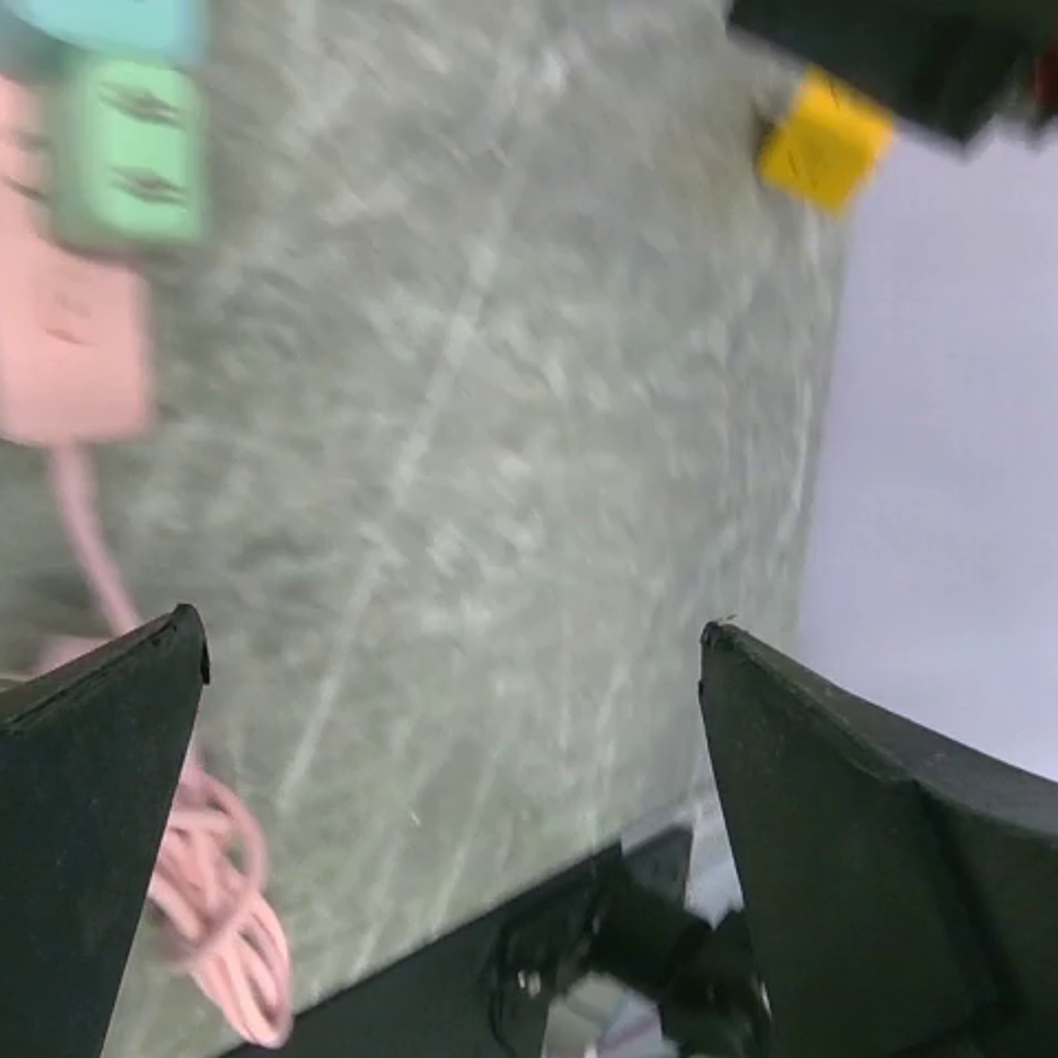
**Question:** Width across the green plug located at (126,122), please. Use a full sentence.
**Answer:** The green plug located at (126,122) is approximately 36 millimeters in width.

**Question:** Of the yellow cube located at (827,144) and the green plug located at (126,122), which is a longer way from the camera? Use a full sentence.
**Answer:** Checking the yellow cube located at (827,144) against the green plug located at (126,122), the farther from the camera turns out to be the yellow cube.

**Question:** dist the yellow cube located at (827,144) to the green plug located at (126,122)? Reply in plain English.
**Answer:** Straight-line distance, the yellow cube located at (827,144) to the green plug located at (126,122): 441 millimeters.

